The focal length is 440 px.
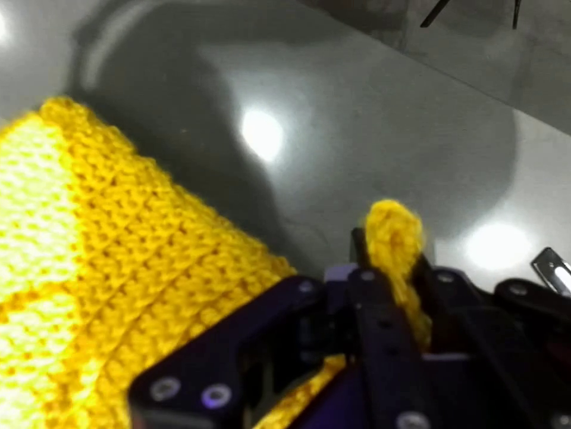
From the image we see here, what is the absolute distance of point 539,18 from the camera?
4.310 feet

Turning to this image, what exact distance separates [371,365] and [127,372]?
93 millimetres

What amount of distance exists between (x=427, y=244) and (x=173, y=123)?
0.156m

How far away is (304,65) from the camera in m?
0.249

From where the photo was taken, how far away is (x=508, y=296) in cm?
11.6

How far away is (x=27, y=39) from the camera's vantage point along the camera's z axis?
234 mm

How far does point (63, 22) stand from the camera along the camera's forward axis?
237 millimetres

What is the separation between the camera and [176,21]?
0.244m

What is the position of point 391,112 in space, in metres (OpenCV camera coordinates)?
(0.062, -0.060, 0.252)

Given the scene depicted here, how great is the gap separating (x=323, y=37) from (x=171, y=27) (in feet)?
0.279

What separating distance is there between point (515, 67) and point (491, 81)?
0.328ft

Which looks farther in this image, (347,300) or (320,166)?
(320,166)

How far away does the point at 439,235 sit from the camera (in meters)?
0.248

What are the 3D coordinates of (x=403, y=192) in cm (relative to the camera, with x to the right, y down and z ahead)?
(6.8, -1.2, 24.8)

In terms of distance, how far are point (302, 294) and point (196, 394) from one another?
41 mm

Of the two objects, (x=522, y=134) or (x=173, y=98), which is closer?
(x=173, y=98)

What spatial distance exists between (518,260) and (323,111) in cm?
14.4

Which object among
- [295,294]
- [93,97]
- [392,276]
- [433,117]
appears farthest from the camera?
[433,117]

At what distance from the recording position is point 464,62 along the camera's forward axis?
126.4 cm

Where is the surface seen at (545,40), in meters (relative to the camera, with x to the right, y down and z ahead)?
(0.801, -0.536, 1.309)

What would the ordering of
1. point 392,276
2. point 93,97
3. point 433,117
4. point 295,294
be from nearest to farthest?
point 295,294 < point 392,276 < point 93,97 < point 433,117

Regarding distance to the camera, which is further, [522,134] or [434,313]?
[522,134]

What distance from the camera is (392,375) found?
0.079m
